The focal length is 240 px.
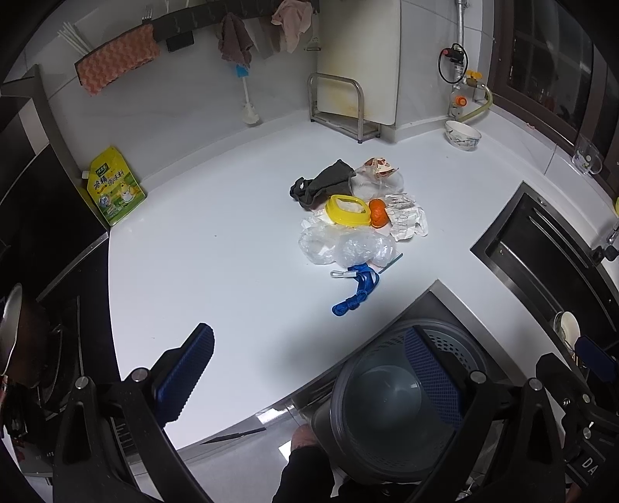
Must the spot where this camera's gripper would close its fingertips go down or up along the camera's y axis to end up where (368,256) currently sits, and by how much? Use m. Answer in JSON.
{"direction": "up", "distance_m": 0.039}

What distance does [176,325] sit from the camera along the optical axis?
295 mm

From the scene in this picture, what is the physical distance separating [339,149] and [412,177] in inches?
7.58

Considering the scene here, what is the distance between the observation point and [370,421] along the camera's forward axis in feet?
1.472

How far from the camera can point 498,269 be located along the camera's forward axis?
30.7cm

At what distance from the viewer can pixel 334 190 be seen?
39.5 centimetres

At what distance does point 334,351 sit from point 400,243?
0.640 feet

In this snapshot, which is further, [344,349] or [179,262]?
[179,262]

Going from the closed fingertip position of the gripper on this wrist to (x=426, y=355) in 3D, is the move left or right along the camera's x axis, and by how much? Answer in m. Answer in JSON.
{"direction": "right", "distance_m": 0.050}

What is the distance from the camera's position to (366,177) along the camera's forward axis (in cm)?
42.4

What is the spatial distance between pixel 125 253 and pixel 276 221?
337mm

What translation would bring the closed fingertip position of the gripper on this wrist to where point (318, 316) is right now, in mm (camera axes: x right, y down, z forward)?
(12, 38, 164)

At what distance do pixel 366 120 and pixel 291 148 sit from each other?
0.202 m

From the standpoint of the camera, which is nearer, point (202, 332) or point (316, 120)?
point (202, 332)

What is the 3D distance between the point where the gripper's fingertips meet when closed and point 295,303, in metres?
0.179

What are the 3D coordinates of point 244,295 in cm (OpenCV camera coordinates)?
(-9.0, 5.0, 31.8)

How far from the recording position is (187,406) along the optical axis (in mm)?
228

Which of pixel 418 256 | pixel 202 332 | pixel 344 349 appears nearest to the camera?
pixel 202 332

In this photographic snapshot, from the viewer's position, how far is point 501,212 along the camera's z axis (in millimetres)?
385

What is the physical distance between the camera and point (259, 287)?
325 millimetres

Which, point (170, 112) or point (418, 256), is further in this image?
point (170, 112)

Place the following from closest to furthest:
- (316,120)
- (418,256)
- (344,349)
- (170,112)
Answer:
(344,349), (418,256), (170,112), (316,120)

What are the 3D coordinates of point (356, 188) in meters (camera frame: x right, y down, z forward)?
(0.088, -0.135, 0.432)

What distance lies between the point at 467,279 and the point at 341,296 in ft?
0.657

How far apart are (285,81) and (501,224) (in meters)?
0.647

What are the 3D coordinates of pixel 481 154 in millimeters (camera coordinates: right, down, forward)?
(521, -320, 531)

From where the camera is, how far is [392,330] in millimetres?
335
